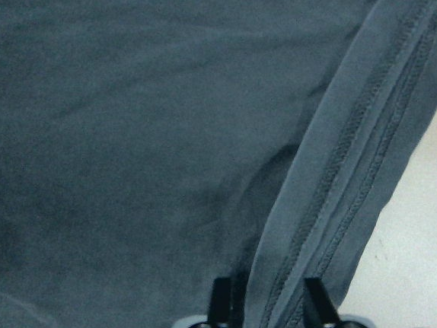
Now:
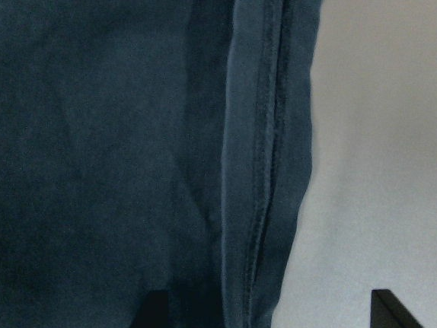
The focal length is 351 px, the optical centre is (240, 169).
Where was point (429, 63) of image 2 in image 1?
out of view
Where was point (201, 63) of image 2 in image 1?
out of view
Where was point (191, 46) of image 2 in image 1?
out of view
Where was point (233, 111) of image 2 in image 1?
out of view
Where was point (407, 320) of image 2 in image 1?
on the gripper
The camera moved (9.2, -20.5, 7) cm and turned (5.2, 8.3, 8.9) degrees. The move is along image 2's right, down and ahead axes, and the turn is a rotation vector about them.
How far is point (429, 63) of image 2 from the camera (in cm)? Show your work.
Same point in image 1: out of view, so can't triangulate
Estimated depth ≈ 23.3 cm
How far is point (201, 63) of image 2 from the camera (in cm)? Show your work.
Same point in image 1: out of view, so can't triangulate
Estimated depth ≈ 18.8 cm
